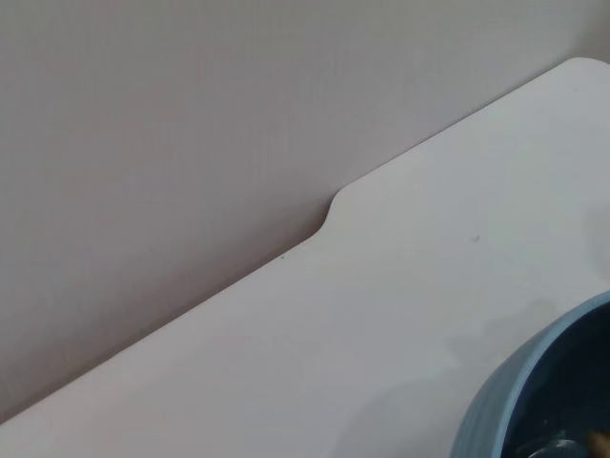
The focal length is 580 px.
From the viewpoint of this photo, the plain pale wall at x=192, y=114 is 11.8 in away.
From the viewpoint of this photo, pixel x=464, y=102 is 20.1 in away.
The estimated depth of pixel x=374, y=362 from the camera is 13.1 in.
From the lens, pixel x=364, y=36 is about 14.3 in away.
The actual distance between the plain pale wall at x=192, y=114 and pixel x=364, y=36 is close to 5.1 in.
